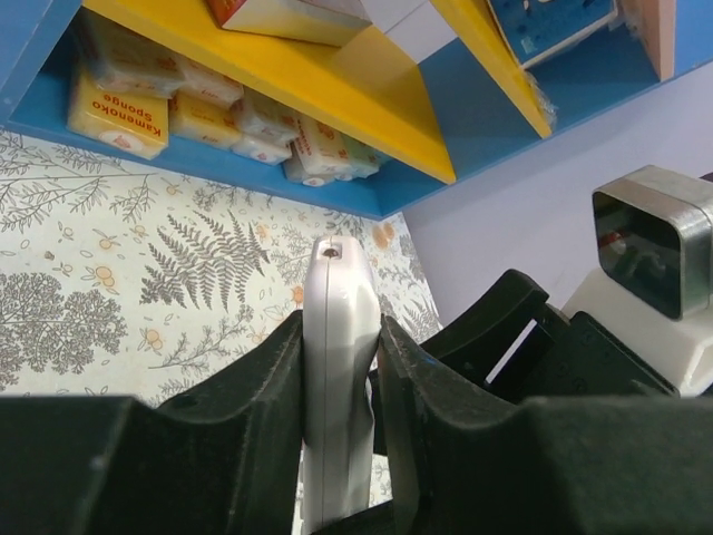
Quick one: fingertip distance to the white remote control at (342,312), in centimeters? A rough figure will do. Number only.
4
